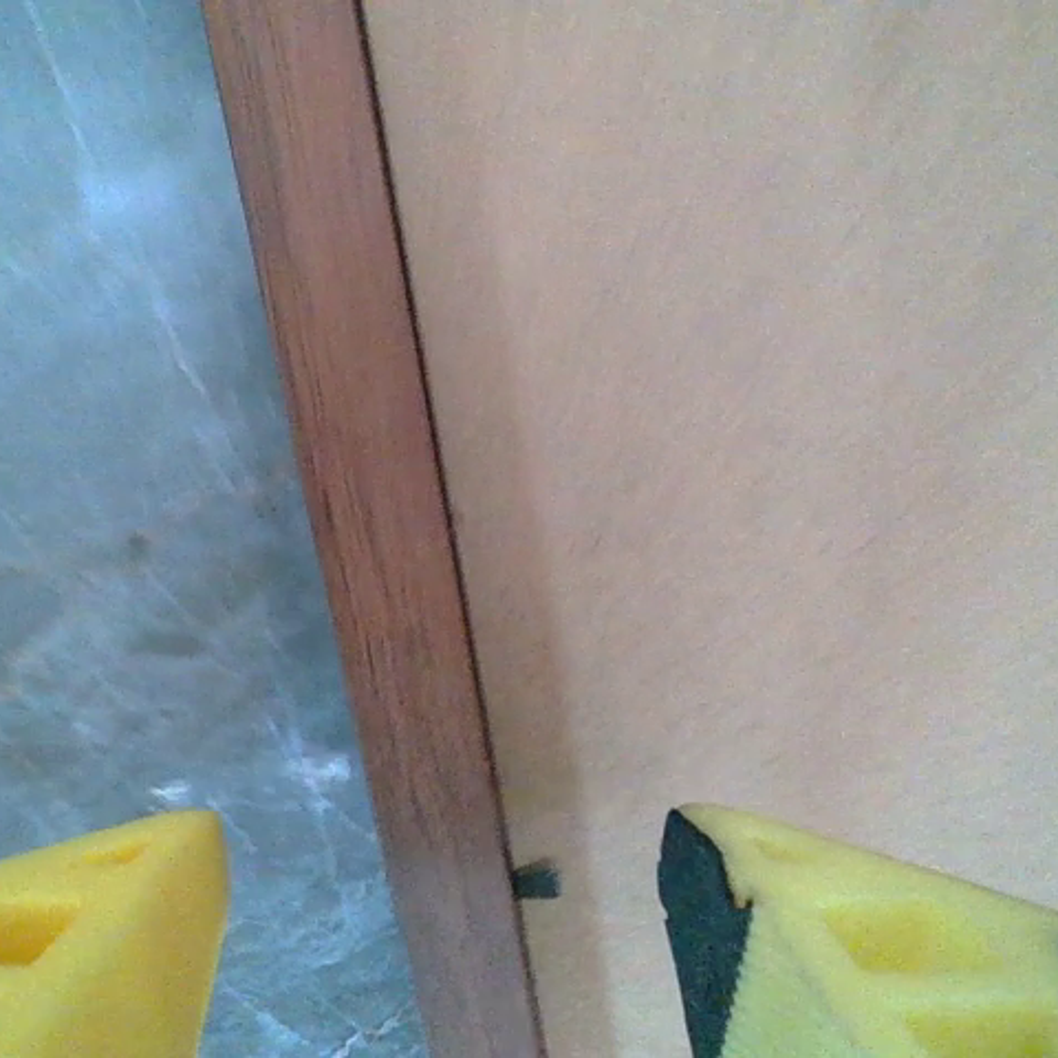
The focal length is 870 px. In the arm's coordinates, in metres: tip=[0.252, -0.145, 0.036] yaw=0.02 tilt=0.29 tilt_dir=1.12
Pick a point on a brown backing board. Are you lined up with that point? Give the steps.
Brown backing board: pixel (294, 60)
Where the gripper would land: (427, 783)
Error right in the image ~ -0.012 m
Error up in the image ~ 0.082 m
Image right, in the arm's axes = (cos(yaw), sin(yaw)) = (cos(0.02), sin(0.02)) = (1.000, 0.020)
Image up, in the arm's axes = (-sin(yaw), cos(yaw)) = (-0.020, 1.000)
Move = error right * image right + error up * image up = -0.012 * (1.000, 0.020) + 0.082 * (-0.020, 1.000) = (-0.014, 0.082) m
New position = tip + move = (0.252, -0.145) + (-0.014, 0.082) = (0.238, -0.063) m
Distance to move = sqrt((-0.014)**2 + 0.082**2) = 0.083 m
Lined up (within 0.02 m)? 0.083 >= 0.02, so no
